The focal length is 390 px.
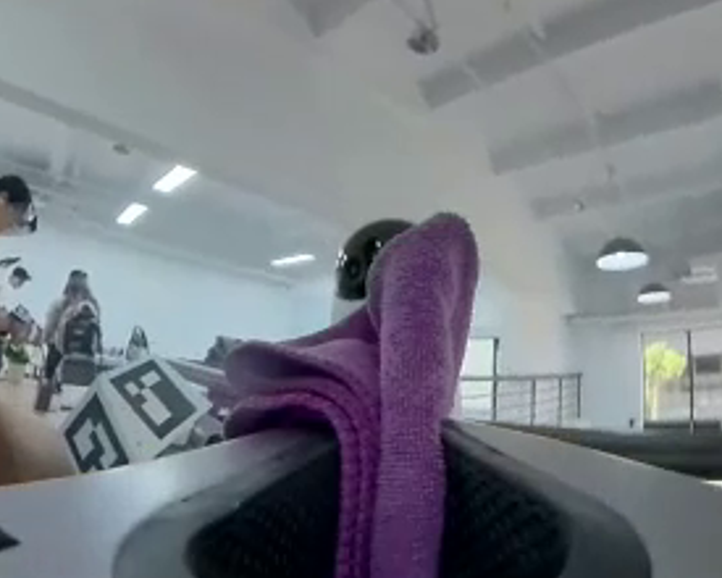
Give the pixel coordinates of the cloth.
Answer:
(392, 411)

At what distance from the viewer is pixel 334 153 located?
11.280 feet

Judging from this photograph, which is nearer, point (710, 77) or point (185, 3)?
point (185, 3)

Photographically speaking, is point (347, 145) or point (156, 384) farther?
point (347, 145)

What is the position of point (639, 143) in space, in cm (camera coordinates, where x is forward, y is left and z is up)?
(402.3, -346.8, 173.7)

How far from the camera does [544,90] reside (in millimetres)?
3681

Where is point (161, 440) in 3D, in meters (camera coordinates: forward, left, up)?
(0.238, 0.127, -0.098)

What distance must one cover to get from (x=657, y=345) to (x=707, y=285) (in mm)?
1521

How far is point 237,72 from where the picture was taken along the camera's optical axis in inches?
106.40

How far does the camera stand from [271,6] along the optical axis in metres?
2.759

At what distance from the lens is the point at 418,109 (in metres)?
4.084

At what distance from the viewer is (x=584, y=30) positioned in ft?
9.074

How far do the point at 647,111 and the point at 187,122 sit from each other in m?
4.787

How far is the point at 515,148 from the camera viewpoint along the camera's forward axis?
482.6 centimetres

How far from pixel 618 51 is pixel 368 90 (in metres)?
2.533

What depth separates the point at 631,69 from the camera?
312.3 centimetres

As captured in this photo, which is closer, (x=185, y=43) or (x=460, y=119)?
(x=185, y=43)

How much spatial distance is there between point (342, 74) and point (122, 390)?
12.286 ft
